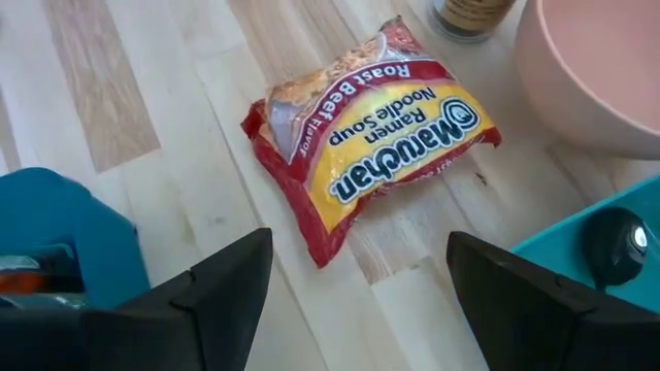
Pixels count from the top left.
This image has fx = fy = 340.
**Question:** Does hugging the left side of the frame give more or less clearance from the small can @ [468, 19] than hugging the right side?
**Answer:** more

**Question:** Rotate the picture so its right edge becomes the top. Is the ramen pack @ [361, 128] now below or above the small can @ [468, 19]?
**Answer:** below

